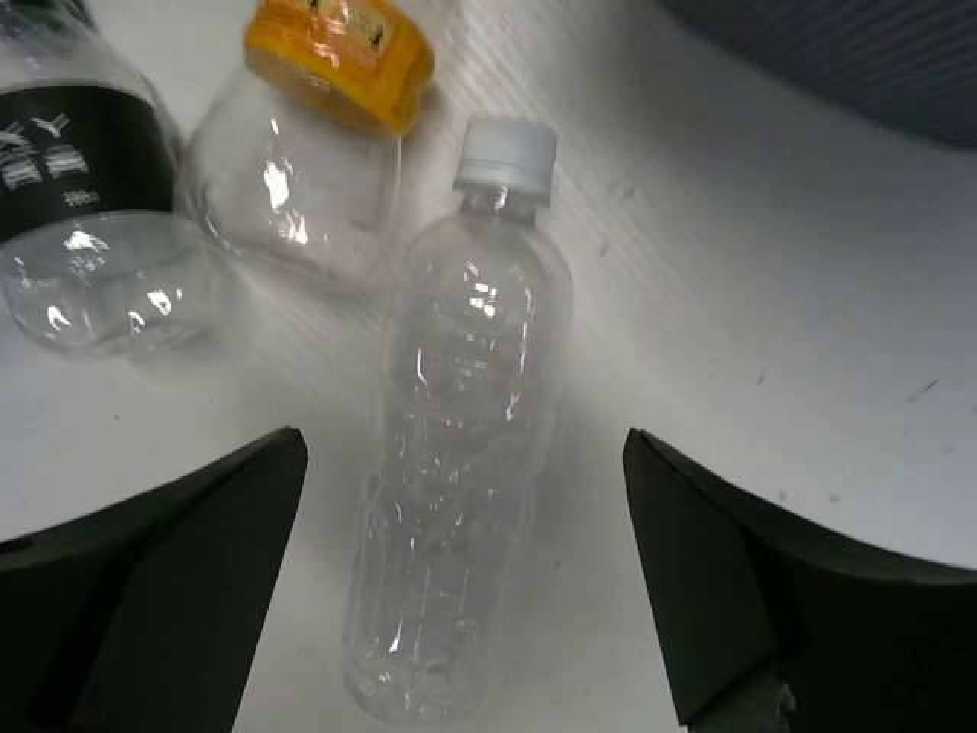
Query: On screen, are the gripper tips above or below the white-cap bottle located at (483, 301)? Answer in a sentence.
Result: The gripper tips appear below the white-cap bottle located at (483, 301) in the picture.
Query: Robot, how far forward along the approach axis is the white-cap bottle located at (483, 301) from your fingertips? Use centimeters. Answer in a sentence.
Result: Projected onto the approach axis, the distance from the fingertips to the white-cap bottle located at (483, 301) comes to 9.0cm.
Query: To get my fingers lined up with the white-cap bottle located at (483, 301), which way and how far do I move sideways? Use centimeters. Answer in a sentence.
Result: The lateral shift required before the jaws line up with the white-cap bottle located at (483, 301) is 0.3cm to the right.
